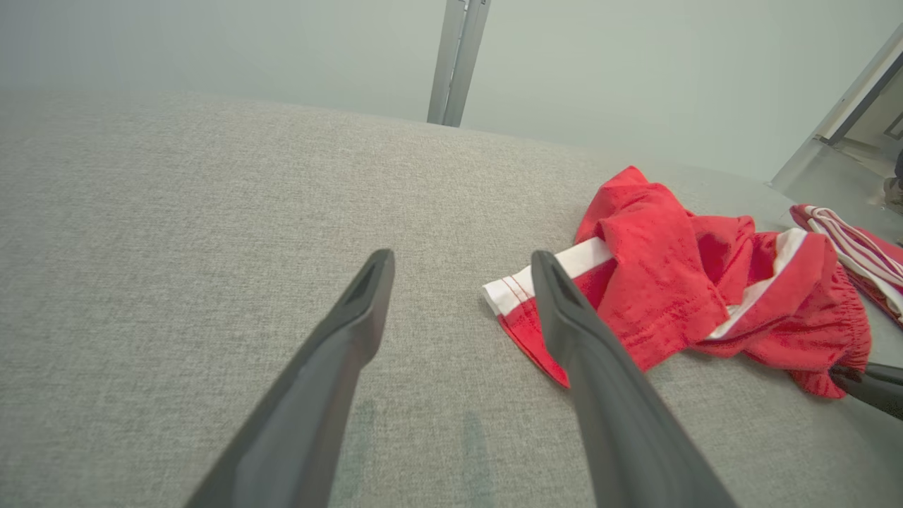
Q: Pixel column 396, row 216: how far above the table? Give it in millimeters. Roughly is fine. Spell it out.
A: zero millimetres
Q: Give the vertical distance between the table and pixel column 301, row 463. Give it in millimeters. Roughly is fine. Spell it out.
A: eighty-seven millimetres
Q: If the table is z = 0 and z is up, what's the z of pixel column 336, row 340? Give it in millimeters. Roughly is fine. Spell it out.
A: eighty-seven millimetres
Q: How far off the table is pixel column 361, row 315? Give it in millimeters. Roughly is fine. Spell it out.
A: eighty-six millimetres
